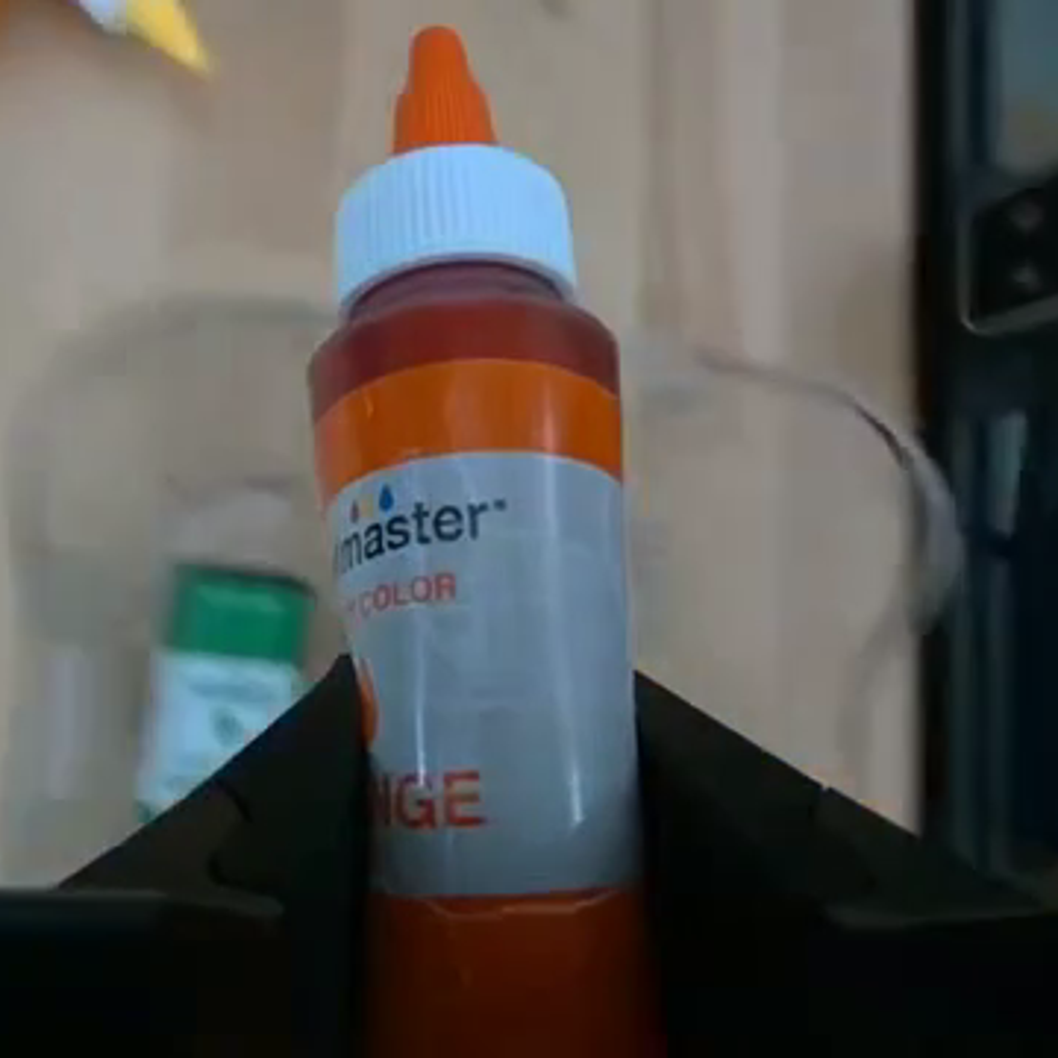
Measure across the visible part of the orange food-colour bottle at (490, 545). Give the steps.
Real span ≈ 2.6 cm
Endpoints: (336, 556), (623, 536)
Span in pixels = √((623 − 336)² + (556 − 536)²) = 288 px
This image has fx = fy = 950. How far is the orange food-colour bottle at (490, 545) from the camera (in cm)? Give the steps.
Distance from the camera = focal length × real span / span in pixels = 950 × 2.6 / 288 = 8.6 cm
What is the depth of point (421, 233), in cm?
8.9
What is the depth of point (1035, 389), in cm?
29.2
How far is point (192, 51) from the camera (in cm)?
26.1
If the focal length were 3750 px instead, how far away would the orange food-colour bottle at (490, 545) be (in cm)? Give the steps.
Distance from the camera = focal length × real span / span in pixels = 3750 × 2.6 / 288 = 33.9 cm
